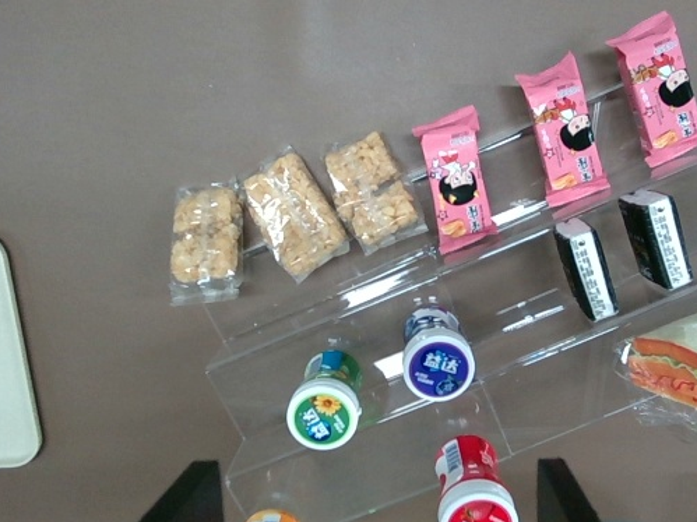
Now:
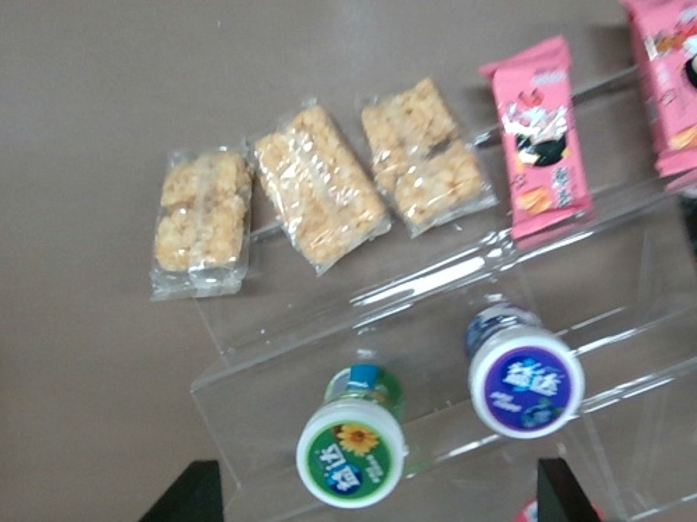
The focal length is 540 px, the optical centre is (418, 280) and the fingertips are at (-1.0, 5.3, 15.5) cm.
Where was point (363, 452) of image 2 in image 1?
[331, 413]
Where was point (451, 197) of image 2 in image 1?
[393, 226]
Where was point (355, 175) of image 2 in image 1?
[321, 209]
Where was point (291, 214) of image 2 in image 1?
[274, 237]
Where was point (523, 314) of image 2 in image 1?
[443, 314]
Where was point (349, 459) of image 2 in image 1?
[322, 418]
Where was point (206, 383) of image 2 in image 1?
[216, 366]
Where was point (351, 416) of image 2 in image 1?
[322, 390]
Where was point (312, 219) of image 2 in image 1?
[290, 241]
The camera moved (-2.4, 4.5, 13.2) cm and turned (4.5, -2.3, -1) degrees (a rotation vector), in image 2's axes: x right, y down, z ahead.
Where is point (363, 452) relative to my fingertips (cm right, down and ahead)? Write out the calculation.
Same point in image 1: (331, 413)
Lens distortion: small
Corrected for the turn = (331, 413) rotated by (-4.5, 2.3, 1) degrees = (349, 457)
Shift in x = 349 − 363 = -14 px
Pixels from centre = 349 − 418 = -69 px
Depth = (focal length × move right − pixels from centre × move ahead) ÷ shift = (540 × (-2.4) − (-69) × 13.2) ÷ (-14) = (-1296 − (-910.8)) ÷ (-14) = -385.2 ÷ (-14) = 27.5 cm
Right of the camera = (x − centre x) × depth ÷ focal length = (363 − 418) × 27.5 ÷ 540 = -2.8 cm
Down from the camera = (y − centre y) × depth ÷ focal length = (452 − 280) × 27.5 ÷ 540 = 8.8 cm
From the fingertips = (right, down, depth) − fingertips = (-2.8, 8.8, 27.5) − (-1.0, 5.3, 15.5) = (-1.8, 3.5, 12.0) cm
Between the fingers? no
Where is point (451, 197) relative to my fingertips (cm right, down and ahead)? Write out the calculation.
Same point in image 1: (393, 226)
Lens distortion: small
Corrected for the turn = (393, 226) rotated by (-4.5, 2.3, 1) degrees = (415, 268)
Shift in y = 268 − 197 = 71 px
Pixels from centre = 268 − 280 = -12 px
Depth = (focal length × move down − pixels from centre × move ahead) ÷ shift = (540 × 4.5 − (-12) × 13.2) ÷ 71 = (2430 − (-158.4)) ÷ 71 = 2588.4 ÷ 71 = 36.5 cm
Right of the camera = (x − centre x) × depth ÷ focal length = (451 − 418) × 36.5 ÷ 540 = 2.2 cm
Down from the camera = (y − centre y) × depth ÷ focal length = (197 − 280) × 36.5 ÷ 540 = -5.6 cm
From the fingertips = (right, down, depth) − fingertips = (2.2, -5.6, 36.5) − (-1.0, 5.3, 15.5) = (3.2, -10.9, 21.0) cm
Between the fingers? no
